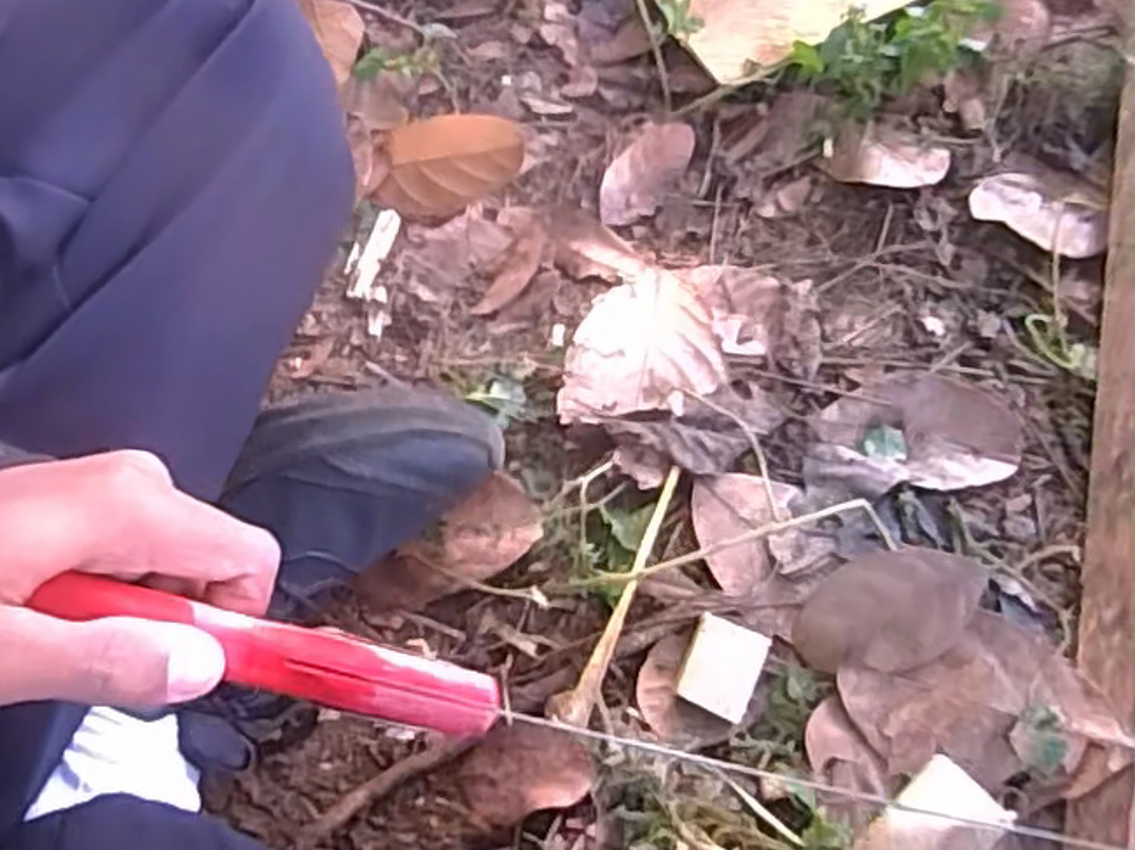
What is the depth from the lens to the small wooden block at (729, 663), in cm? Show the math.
Opposite edges: (742, 625), (707, 714)
Actual span across the view ≈ 4.4 cm
Span in the image = √((742 - 707)² + (714 - 625)²) = 96 px
Focal length ≈ 1040 px
Depth = focal length × actual span / span in the image = 1040 × 4.4 / 96 = 47.7 cm
